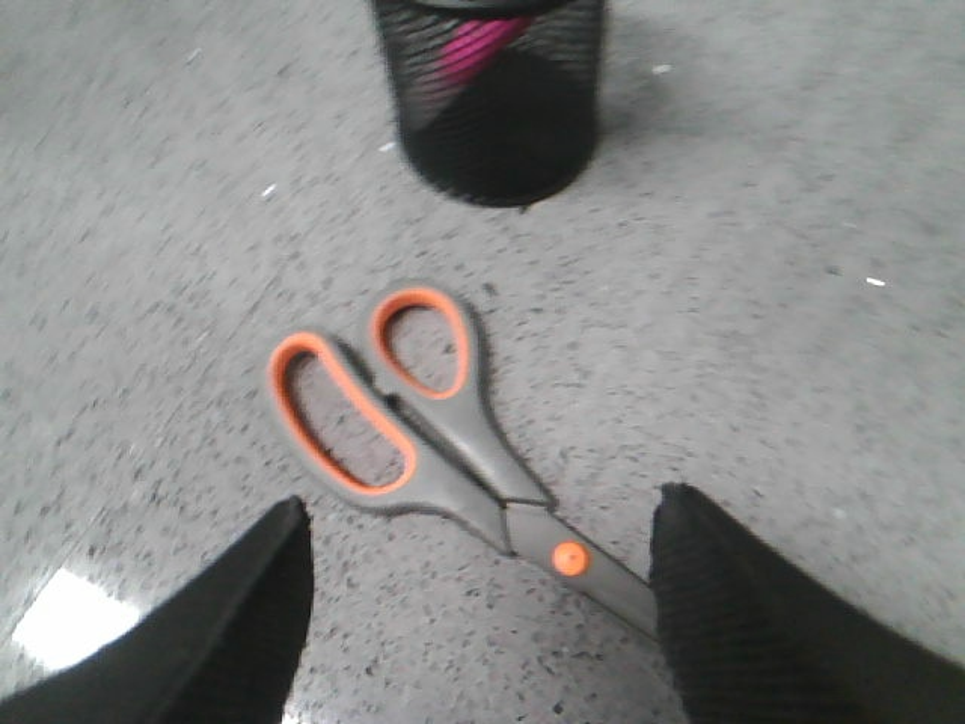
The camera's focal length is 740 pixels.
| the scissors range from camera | 9 inches |
